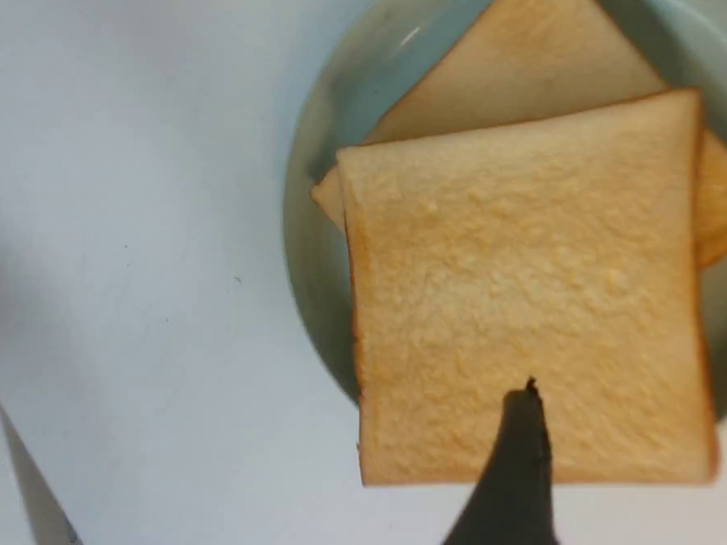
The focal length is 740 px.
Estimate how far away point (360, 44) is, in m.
0.29
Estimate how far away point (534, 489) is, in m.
0.09
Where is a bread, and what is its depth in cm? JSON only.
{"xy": [521, 221], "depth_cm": 24.4}
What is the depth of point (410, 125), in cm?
27.3
